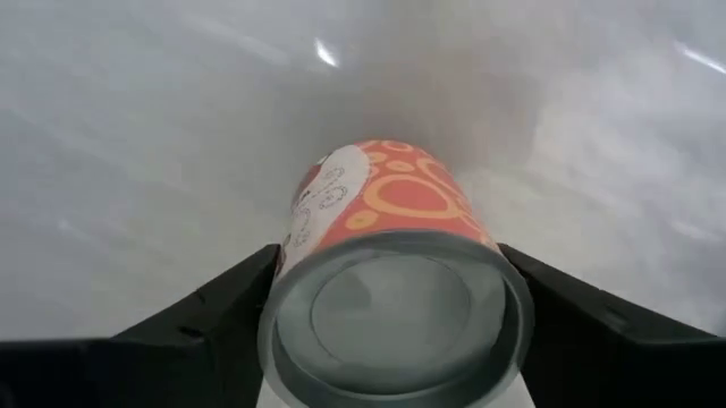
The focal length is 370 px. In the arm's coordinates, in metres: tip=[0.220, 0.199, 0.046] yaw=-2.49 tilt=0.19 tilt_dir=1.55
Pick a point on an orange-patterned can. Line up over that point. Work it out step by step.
Orange-patterned can: pixel (391, 282)
Where the gripper would land: (395, 266)
Gap right in the image ≈ -0.001 m
Gap up in the image ≈ 0.012 m, after correcting for the viewing angle (in raw pixels, the point is below the landing spot)
Image right, in the arm's axes = (cos(yaw), sin(yaw)) = (cos(-2.49), sin(-2.49)) = (-0.795, -0.606)
Image up, in the arm's axes = (-sin(yaw), cos(yaw)) = (0.606, -0.795)
Move = gap right × image right + gap up × image up = -0.001 × (-0.795, -0.606) + 0.012 × (0.606, -0.795) = (0.008, -0.009) m
New position = tip + move = (0.220, 0.199) + (0.008, -0.009) = (0.228, 0.190) m
Distance to move = √(0.008² + (-0.009)²) = 0.012 m
Lined up to begin with (within 0.02 m)? 0.012 < 0.02, so yes
